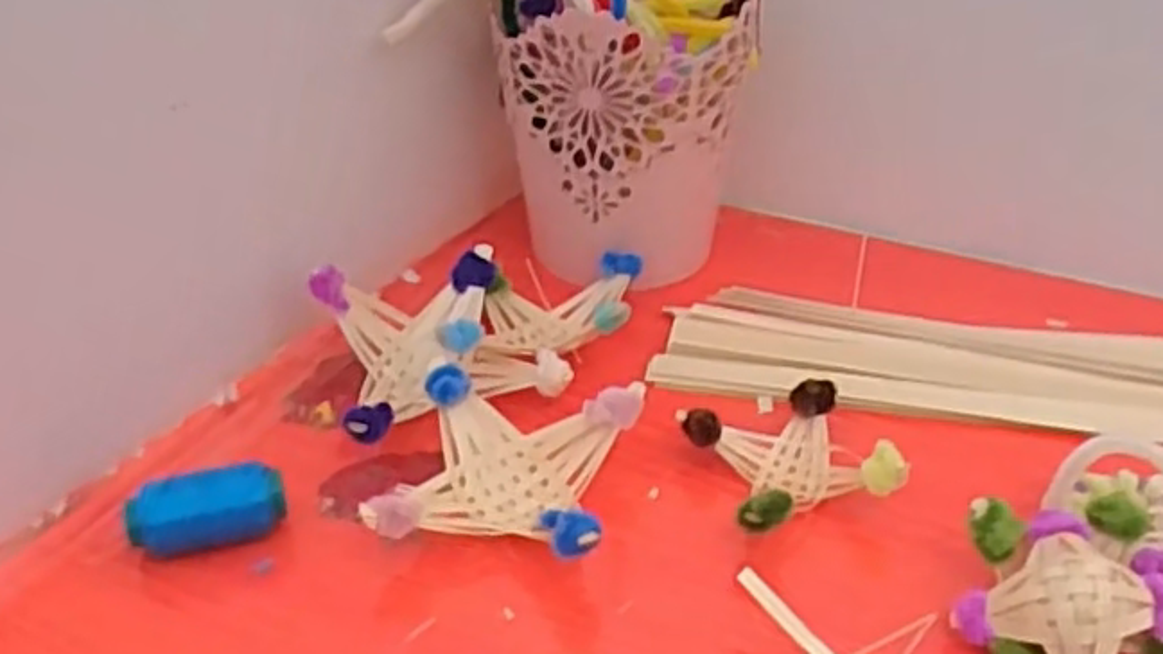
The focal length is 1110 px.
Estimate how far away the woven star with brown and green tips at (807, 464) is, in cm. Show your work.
Endpoints: (736, 514), (908, 464)
Real size ≈ 6.9 cm
Size in the image = √((908 - 736)² + (514 - 464)²) = 179 px
Distance from the camera = focal length × real size / size in the image = 1110 × 6.9 / 179 = 42.8 cm
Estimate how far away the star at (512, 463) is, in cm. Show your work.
Endpoints: (358, 506), (600, 531)
Real size ≈ 9.0 cm
Size in the image = √((600 - 358)² + (531 - 506)²) = 243 px
Distance from the camera = focal length × real size / size in the image = 1110 × 9.0 / 243 = 41.1 cm
